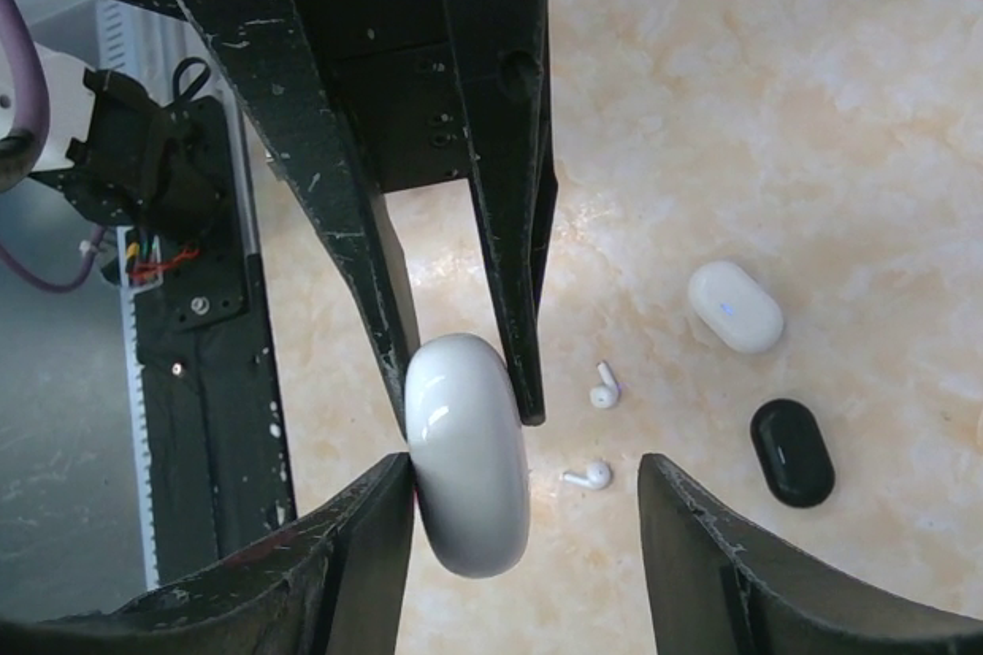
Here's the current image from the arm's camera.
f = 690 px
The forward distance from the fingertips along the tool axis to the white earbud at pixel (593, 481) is 15cm.
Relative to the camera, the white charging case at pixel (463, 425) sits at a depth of 14cm.
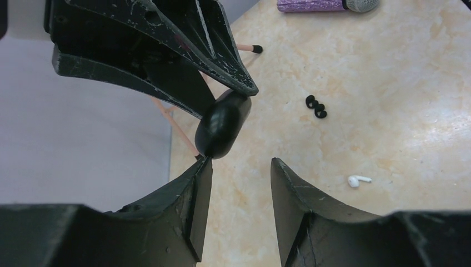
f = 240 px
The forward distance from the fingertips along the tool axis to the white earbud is 10cm.
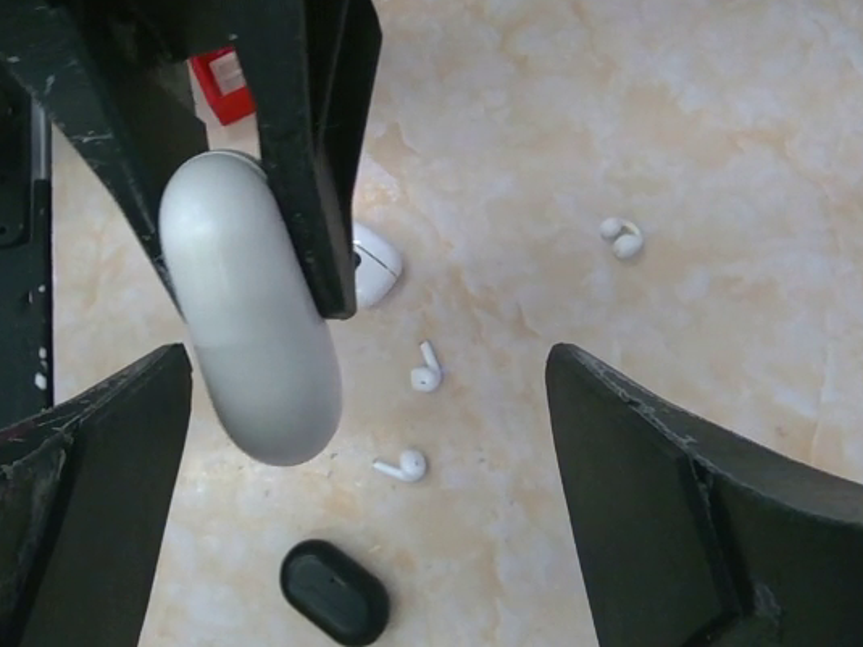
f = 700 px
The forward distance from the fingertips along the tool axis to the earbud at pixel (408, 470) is 9cm.
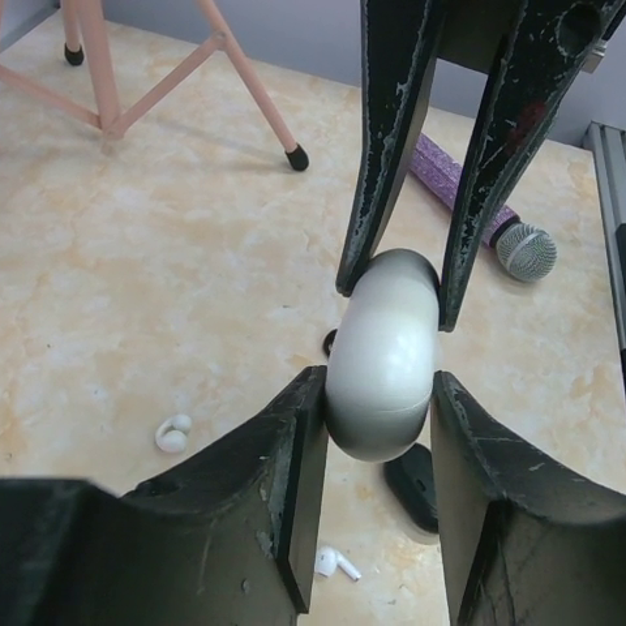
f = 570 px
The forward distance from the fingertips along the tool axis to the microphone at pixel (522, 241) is 31cm.
